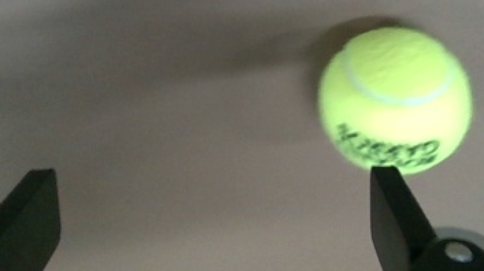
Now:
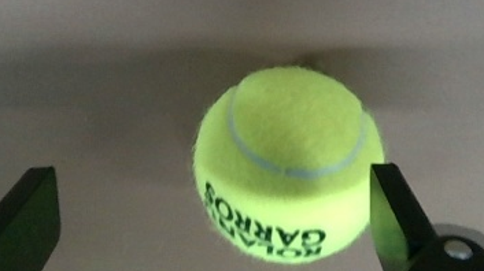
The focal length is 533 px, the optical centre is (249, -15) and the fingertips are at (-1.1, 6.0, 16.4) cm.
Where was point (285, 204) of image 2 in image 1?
[407, 127]
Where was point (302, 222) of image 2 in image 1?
[421, 137]
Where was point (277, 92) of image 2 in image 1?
[381, 48]
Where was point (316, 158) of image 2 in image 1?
[421, 90]
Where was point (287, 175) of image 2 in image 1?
[405, 106]
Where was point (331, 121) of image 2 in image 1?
[425, 62]
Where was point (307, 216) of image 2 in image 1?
[424, 132]
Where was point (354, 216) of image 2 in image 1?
[458, 126]
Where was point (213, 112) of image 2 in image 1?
[332, 73]
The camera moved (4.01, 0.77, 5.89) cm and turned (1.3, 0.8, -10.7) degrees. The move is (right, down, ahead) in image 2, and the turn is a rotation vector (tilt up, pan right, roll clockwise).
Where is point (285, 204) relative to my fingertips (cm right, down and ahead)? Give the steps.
Match in image 1: (407, 127)
Lens distortion: small
With the camera's turn undone = (407, 127) rotated by (-1.3, -0.8, 10.7) degrees = (370, 166)
Disparity in x = 370 - 285 = 85 px
Pixels from centre = 370 - 249 = 121 px
Depth = (focal length * move right - pixels from centre * move ahead) / disparity = (533 * 4.01 - 121 * 5.89) / 85 = (2137.33 - 712.69) / 85 = 1424.64 / 85 = 16.8 cm
Right of the camera = (x - centre x) * depth / focal length = (285 - 249) * 16.8 / 533 = 1.1 cm
Down from the camera = (y - centre y) * depth / focal length = (204 - (-15)) * 16.8 / 533 = 6.9 cm
Offset = (right, down, depth) - fingertips = (1.1, 6.9, 16.8) - (-1.1, 6.0, 16.4) = (2.2, 0.9, 0.4) cm
If I closed now, would that point be between the fingertips? maybe
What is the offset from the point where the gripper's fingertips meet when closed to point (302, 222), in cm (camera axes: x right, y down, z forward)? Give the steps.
Match in image 1: (421, 137)
Lens distortion: small
With the camera's turn undone = (421, 137) rotated by (-1.3, -0.8, 10.7) degrees = (382, 178)
Disparity in x = 382 - 302 = 80 px
Pixels from centre = 382 - 249 = 133 px
Depth = (focal length * move right - pixels from centre * move ahead) / disparity = (533 * 4.01 - 133 * 5.89) / 80 = (2137.33 - 783.37) / 80 = 1353.96 / 80 = 16.9 cm
Right of the camera = (x - centre x) * depth / focal length = (302 - 249) * 16.9 / 533 = 1.7 cm
Down from the camera = (y - centre y) * depth / focal length = (222 - (-15)) * 16.9 / 533 = 7.5 cm
Offset = (right, down, depth) - fingertips = (1.7, 7.5, 16.9) - (-1.1, 6.0, 16.4) = (2.8, 1.5, 0.5) cm
If I closed now, would that point be between the fingertips? maybe
